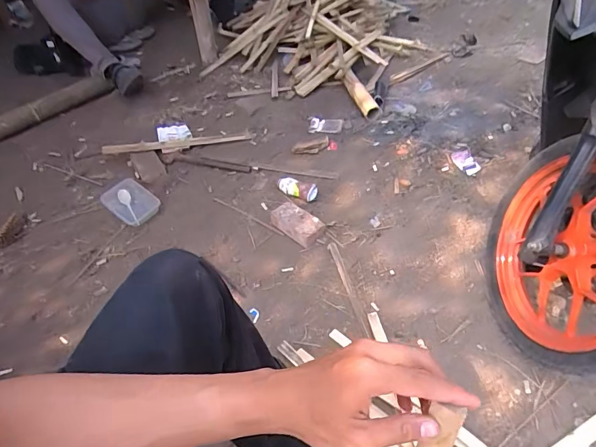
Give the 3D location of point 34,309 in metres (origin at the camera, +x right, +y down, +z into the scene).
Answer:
(-0.709, 0.233, 1.118)

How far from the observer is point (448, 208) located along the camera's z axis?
50.16 inches

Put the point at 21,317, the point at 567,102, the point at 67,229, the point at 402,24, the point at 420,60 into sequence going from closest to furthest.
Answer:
1. the point at 567,102
2. the point at 21,317
3. the point at 67,229
4. the point at 420,60
5. the point at 402,24

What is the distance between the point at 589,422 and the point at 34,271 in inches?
55.89

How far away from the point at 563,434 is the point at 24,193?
67.70 inches

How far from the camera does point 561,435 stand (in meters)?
0.810

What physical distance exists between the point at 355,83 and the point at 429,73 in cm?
38.7

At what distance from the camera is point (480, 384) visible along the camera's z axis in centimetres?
89.4

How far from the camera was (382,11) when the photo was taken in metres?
2.318

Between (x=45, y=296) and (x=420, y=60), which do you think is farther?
(x=420, y=60)

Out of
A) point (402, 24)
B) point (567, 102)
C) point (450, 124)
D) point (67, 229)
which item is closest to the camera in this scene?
point (567, 102)

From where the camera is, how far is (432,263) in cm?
113.2

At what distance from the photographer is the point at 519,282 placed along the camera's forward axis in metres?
0.991

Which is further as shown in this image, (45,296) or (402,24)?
(402,24)

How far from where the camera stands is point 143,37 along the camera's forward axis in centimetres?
231.8

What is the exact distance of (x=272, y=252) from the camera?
3.893 feet

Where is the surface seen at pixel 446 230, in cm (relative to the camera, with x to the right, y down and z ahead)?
(43.3, 2.2, 121.6)

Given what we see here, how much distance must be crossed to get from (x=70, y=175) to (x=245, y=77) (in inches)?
35.45

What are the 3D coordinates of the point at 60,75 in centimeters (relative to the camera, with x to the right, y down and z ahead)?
(-116.0, -72.4, 203.5)

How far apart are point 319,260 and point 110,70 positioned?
1419 millimetres

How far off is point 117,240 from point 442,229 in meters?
0.974

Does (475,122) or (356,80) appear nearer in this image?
(475,122)

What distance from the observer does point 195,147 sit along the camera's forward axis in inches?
62.05
